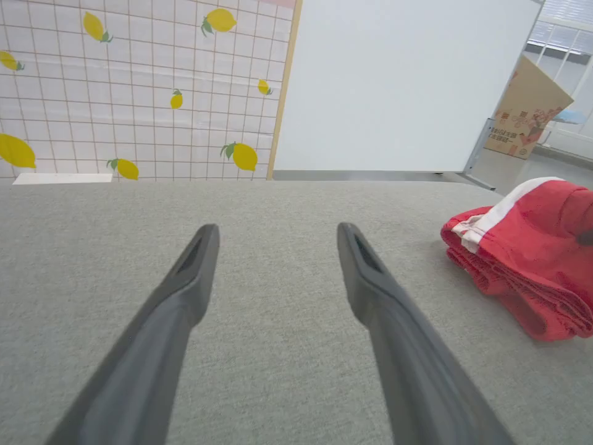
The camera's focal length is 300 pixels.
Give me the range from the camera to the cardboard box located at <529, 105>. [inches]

I'd say 96.9in.

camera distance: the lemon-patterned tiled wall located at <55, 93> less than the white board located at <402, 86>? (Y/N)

Y

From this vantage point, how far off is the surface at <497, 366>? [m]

Somewhere near 0.237m.

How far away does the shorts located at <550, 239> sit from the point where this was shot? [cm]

The shorts located at <550, 239> sits about 29.9cm away.

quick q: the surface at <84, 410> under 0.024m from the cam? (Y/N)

N

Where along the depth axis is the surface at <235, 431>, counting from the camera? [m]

Close to 0.157m.

